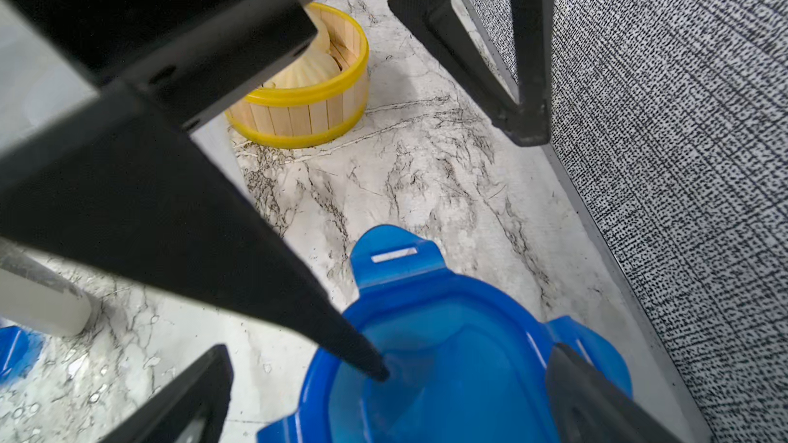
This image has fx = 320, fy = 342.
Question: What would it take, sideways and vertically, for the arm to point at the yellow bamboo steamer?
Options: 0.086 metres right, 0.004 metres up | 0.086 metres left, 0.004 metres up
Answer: 0.086 metres left, 0.004 metres up

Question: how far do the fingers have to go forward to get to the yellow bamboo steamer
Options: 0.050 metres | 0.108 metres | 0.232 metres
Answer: 0.232 metres

